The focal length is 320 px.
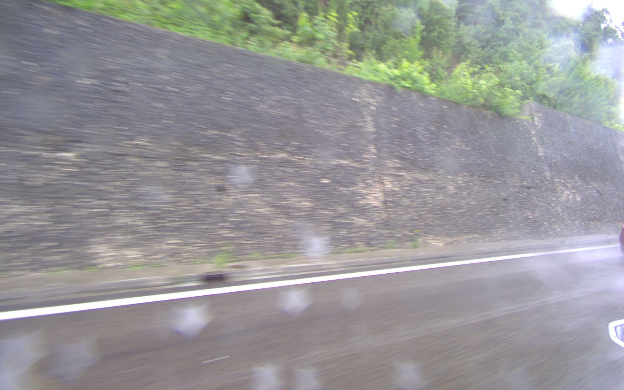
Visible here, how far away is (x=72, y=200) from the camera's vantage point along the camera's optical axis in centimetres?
572

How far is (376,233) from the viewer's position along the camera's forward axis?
8708mm

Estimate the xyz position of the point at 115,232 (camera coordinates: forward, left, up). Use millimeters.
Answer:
(5912, 3675, -632)

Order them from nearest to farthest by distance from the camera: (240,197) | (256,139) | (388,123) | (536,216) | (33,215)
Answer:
(33,215) < (240,197) < (256,139) < (388,123) < (536,216)

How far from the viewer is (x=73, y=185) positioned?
18.9ft

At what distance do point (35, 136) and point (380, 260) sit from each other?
7.25 metres

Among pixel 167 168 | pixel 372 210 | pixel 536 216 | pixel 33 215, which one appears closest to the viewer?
pixel 33 215

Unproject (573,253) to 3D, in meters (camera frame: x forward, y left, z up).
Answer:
(8.85, -7.16, -1.49)

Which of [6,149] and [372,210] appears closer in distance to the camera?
[6,149]

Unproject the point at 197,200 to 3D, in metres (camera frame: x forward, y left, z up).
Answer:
(6.72, 2.46, -0.06)

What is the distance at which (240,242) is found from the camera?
692 cm

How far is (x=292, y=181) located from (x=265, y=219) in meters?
1.21

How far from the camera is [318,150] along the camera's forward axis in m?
8.60

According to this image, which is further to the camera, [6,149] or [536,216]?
[536,216]

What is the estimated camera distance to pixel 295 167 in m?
8.09

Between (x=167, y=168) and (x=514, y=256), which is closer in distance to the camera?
(x=167, y=168)

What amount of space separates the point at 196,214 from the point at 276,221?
5.76 ft

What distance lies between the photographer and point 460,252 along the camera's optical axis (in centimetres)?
892

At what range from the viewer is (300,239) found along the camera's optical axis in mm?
7631

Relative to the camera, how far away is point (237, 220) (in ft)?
23.0

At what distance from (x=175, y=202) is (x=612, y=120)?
1159 inches

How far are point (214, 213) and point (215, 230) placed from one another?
396 mm

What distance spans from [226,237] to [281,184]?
1.85 m
